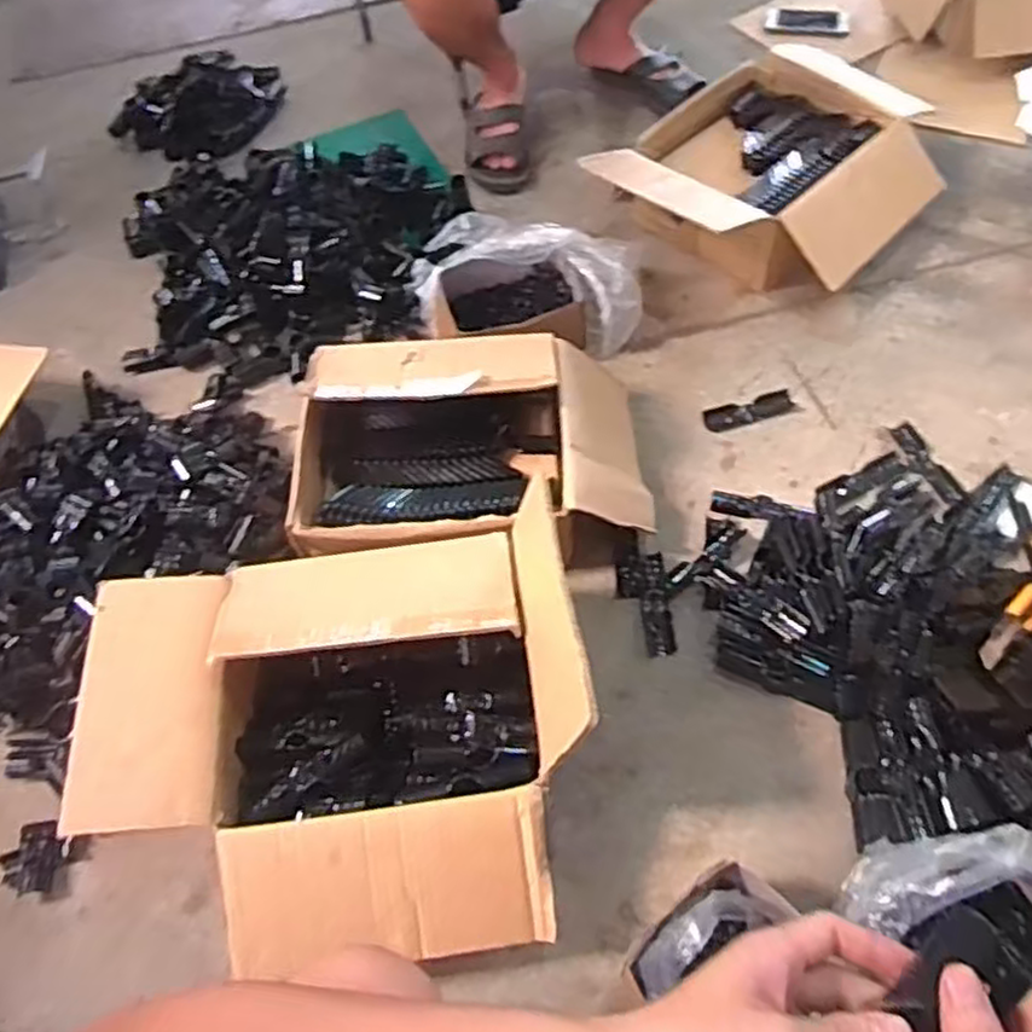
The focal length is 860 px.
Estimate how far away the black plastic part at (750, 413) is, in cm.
119.5
